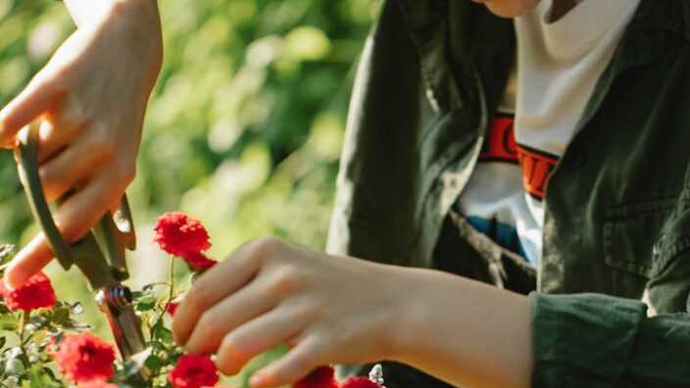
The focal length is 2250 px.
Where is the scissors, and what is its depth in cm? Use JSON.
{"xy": [88, 249], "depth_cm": 132.4}
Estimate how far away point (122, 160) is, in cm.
135.9
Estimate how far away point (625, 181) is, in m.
1.749
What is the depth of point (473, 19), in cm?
196.3
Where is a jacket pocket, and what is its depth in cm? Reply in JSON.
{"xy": [662, 229], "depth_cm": 173.4}
